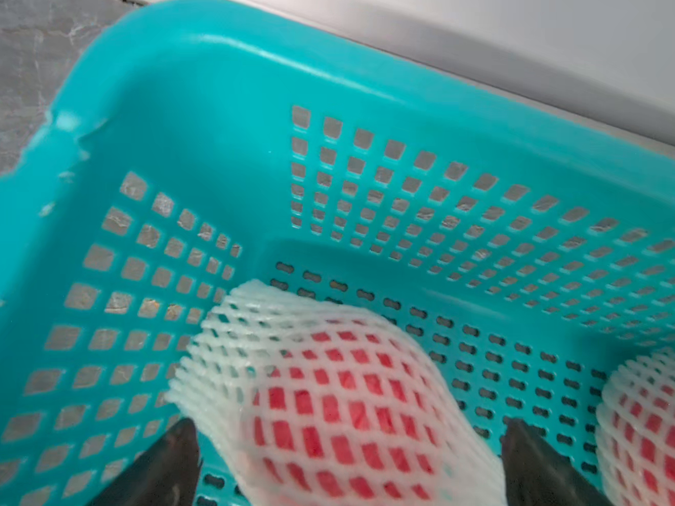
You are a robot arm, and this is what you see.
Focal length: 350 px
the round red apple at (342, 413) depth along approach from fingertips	1.0 centimetres
